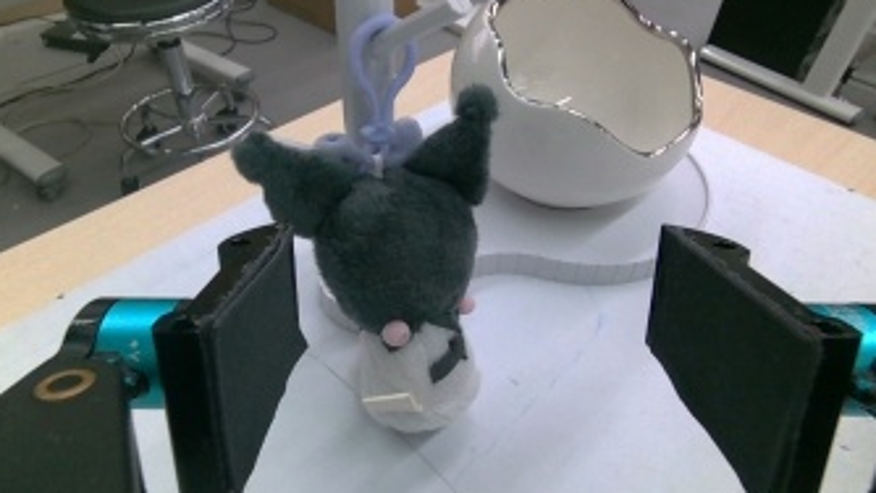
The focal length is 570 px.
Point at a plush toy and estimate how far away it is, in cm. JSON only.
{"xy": [378, 203], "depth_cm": 19.5}
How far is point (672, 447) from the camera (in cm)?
23.5
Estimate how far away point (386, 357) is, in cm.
20.7
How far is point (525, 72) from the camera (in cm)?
33.3
